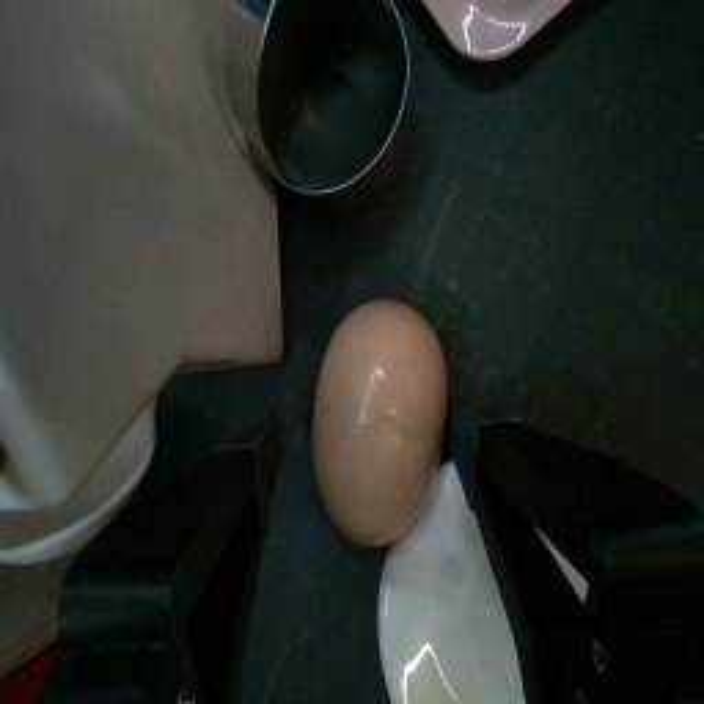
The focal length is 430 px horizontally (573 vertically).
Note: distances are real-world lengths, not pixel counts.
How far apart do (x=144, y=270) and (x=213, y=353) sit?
0.03m

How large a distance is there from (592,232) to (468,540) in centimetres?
10.2

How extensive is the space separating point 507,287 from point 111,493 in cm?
14.8

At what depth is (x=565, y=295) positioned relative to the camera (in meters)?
0.17

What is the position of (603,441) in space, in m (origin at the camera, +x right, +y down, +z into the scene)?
(0.097, 0.025, 0.166)

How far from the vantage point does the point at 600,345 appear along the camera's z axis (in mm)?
167

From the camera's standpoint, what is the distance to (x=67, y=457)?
0.268 feet

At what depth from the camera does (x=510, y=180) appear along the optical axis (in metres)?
0.18

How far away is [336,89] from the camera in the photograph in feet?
0.63

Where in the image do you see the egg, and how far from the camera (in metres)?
(383, 419), 0.139 metres

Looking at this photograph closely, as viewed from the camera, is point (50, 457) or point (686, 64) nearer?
point (50, 457)

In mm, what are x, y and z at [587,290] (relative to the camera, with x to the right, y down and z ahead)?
(92, -19, 168)

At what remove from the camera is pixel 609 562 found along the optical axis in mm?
71

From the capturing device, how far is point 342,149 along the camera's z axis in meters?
0.19

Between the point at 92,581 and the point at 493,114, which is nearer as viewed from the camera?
the point at 92,581

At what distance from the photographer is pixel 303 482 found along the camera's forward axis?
0.18 m

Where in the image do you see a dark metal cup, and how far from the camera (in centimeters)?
[336, 100], 19.3 centimeters

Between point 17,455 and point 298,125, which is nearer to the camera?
point 17,455

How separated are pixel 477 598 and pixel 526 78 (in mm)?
155
